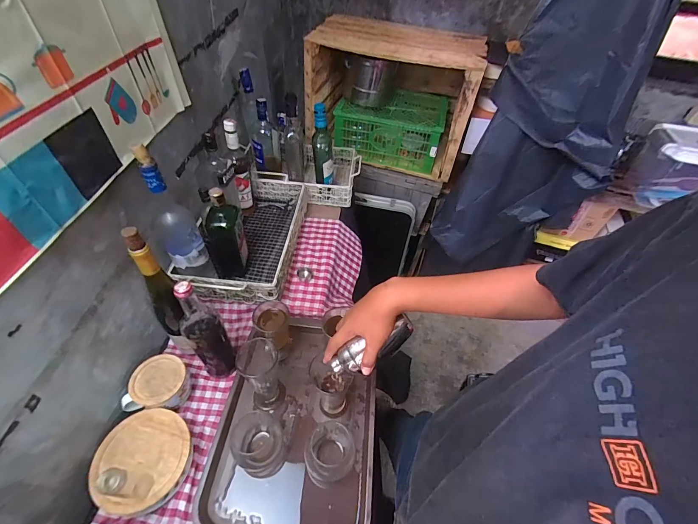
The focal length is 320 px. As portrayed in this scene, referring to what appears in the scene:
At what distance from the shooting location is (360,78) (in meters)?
1.20

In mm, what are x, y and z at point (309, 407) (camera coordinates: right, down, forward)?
(-84, 309, 679)

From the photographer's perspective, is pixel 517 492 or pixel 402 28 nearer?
pixel 517 492

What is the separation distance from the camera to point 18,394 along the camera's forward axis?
0.43 m

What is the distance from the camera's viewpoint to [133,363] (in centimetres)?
64.6

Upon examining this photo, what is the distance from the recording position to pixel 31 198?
41.7 cm

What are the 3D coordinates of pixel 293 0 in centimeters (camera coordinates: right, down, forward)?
(-22.7, -107.7, 131.8)

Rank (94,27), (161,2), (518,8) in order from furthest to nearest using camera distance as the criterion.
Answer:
(518,8) → (161,2) → (94,27)

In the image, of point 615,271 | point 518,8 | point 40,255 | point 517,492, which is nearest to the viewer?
point 517,492

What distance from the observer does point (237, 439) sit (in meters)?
0.60

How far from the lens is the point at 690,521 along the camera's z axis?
15.5 cm

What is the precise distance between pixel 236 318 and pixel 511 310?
60.4 cm

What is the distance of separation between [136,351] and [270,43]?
1.30m

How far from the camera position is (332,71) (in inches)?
46.50

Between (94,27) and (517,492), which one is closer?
(517,492)

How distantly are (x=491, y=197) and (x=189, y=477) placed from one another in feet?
4.06

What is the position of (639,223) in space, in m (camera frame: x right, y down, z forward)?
(0.254, -0.034, 0.280)

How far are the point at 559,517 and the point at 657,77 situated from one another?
1.60 meters

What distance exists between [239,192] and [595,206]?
4.116ft

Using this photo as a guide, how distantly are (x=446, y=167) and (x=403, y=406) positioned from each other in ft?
3.23

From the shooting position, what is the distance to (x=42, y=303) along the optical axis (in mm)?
442

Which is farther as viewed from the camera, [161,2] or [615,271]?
[161,2]

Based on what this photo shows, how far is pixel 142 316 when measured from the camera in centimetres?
67.0
